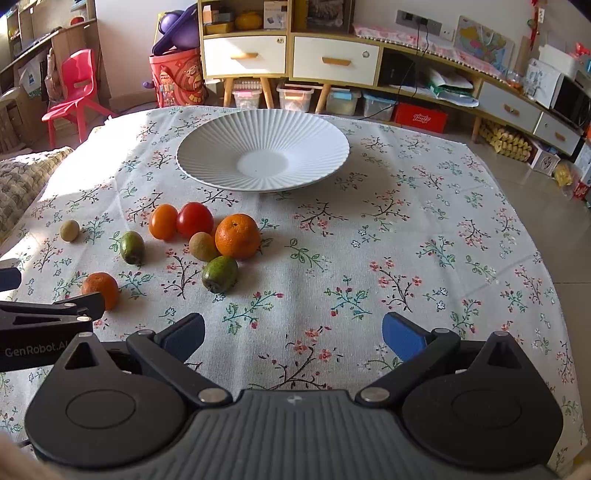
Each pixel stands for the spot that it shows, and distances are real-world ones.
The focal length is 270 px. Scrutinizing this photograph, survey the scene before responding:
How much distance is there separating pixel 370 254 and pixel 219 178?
0.185 m

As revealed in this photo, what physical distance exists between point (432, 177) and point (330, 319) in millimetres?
295

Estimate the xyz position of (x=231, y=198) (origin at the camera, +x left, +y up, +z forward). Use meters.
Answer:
(0.071, 0.060, 0.306)

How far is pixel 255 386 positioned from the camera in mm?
180

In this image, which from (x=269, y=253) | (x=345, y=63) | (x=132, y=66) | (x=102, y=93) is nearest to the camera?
(x=269, y=253)

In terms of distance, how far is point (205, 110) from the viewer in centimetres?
46.0

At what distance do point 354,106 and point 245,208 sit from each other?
1.164 m

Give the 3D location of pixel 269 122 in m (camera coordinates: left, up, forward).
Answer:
(0.036, 0.192, 0.380)

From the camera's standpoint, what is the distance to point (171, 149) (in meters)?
0.383

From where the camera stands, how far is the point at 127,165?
0.349 metres

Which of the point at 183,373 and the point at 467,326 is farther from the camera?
the point at 467,326

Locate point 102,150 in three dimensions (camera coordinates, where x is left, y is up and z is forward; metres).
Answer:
(0.336, 0.177, 0.375)

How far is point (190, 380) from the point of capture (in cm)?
6.1

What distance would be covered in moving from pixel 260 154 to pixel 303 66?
0.931 m

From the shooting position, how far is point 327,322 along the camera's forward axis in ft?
0.715

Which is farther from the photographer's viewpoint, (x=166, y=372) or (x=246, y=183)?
(x=246, y=183)

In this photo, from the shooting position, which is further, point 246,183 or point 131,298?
point 246,183

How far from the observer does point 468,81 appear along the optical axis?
3.229ft

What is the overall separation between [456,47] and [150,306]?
170.2 centimetres

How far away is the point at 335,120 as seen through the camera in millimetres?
462

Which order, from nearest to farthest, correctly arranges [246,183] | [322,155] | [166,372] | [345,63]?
[166,372] < [246,183] < [322,155] < [345,63]

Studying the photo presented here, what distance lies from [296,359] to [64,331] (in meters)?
0.160

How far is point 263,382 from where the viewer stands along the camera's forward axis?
183mm
